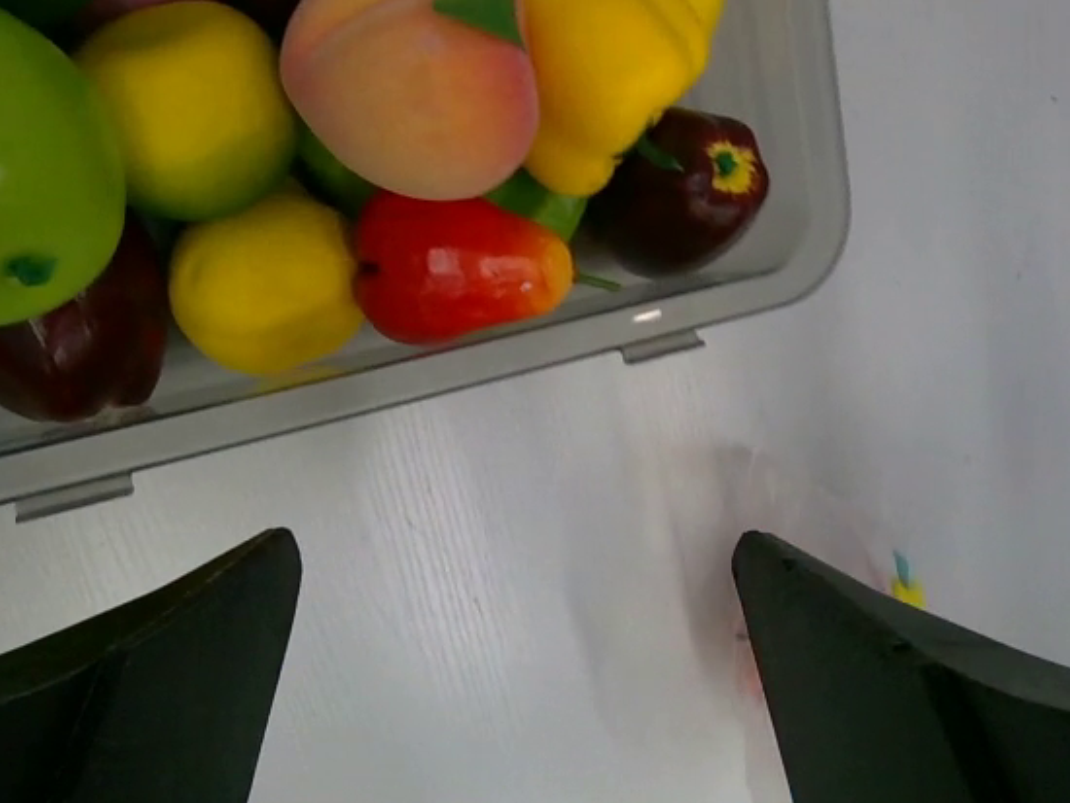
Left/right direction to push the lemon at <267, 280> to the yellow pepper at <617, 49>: right.
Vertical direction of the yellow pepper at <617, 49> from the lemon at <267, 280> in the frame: up
